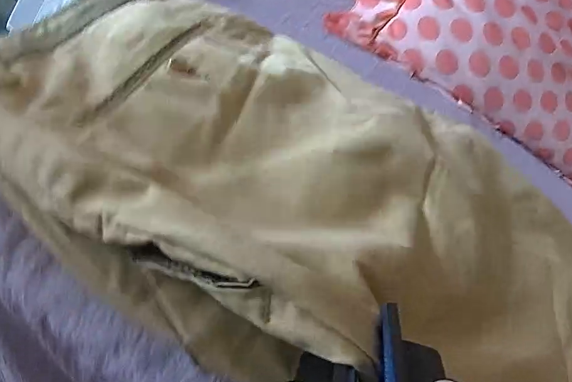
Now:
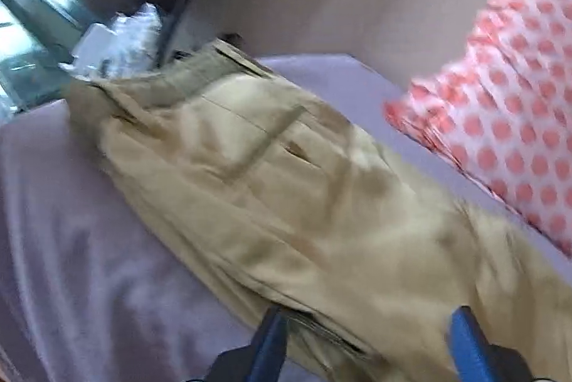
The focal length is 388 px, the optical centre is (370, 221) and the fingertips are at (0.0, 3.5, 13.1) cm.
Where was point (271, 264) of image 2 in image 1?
[100, 195]
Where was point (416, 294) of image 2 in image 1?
[327, 222]
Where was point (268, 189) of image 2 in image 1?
[136, 120]
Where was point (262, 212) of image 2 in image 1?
[117, 146]
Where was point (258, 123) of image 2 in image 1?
[140, 48]
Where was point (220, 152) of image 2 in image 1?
[86, 90]
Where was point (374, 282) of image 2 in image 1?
[263, 211]
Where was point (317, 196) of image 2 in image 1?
[201, 116]
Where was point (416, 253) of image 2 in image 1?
[335, 171]
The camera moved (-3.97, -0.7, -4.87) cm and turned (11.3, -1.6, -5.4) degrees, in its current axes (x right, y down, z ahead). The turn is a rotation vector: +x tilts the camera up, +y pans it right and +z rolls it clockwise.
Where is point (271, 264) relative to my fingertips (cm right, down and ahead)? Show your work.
Match in image 1: (100, 195)
Lens distortion: too large to triangulate
Estimated depth ≈ 14.0 cm
Right of the camera = (x - centre x) · depth / focal length = (271 - 370) · 14.0 / 388 = -3.6 cm
Down from the camera = (y - centre y) · depth / focal length = (264 - 221) · 14.0 / 388 = 1.6 cm
From the fingertips = (right, down, depth) - fingertips = (-3.6, 1.6, 14.0) - (0.0, 3.5, 13.1) = (-3.6, -1.9, 0.9) cm
Would the fingertips close on that exact spot? maybe
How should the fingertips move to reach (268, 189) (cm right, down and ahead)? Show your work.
Match in image 1: (136, 120)
Lens distortion: too large to triangulate
Estimated depth ≈ 19.9 cm
Right of the camera ≈ -5.4 cm
Down from the camera ≈ -1.7 cm
From the fingertips = (right, down, depth) - fingertips = (-5.4, -1.7, 19.9) - (0.0, 3.5, 13.1) = (-5.4, -5.2, 6.8) cm
Would the fingertips close on that exact spot? no
